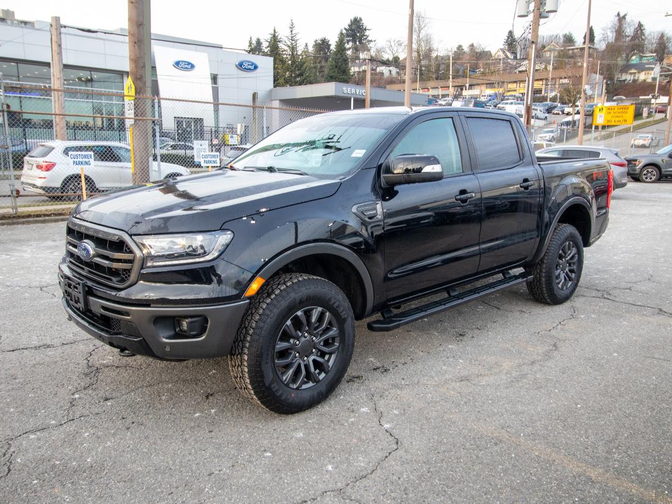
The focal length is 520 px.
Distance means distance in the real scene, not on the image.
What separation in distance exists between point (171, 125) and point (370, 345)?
2812 centimetres

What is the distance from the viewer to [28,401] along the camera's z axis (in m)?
3.28

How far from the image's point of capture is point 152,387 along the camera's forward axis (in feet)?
11.4

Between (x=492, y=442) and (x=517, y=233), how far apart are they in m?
2.25

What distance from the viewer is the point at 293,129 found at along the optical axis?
14.9 ft

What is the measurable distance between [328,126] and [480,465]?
273 cm

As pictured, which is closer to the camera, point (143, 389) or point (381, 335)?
point (143, 389)

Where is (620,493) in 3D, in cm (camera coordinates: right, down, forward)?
(135, 114, 248)

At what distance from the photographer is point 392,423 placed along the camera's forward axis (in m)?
3.07

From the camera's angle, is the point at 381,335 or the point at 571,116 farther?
the point at 571,116

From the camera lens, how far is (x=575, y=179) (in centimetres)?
528

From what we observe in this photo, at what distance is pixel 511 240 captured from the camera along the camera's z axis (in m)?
4.58

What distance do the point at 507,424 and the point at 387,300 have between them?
3.66ft

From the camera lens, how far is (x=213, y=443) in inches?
112

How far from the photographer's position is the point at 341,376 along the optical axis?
3.33 meters

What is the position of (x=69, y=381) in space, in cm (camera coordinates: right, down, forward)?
(-182, 88, 357)

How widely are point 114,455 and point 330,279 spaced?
5.43 ft

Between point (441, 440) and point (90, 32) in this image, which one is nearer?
point (441, 440)

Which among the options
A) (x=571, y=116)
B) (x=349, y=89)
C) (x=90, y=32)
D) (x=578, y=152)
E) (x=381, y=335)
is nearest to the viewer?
(x=381, y=335)

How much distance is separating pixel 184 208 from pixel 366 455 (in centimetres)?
165

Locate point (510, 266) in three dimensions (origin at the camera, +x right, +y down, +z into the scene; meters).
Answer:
(1.58, 0.13, 4.76)

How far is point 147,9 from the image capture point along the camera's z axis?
1019 centimetres

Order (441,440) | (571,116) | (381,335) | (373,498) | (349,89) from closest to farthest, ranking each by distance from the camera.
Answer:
(373,498), (441,440), (381,335), (349,89), (571,116)
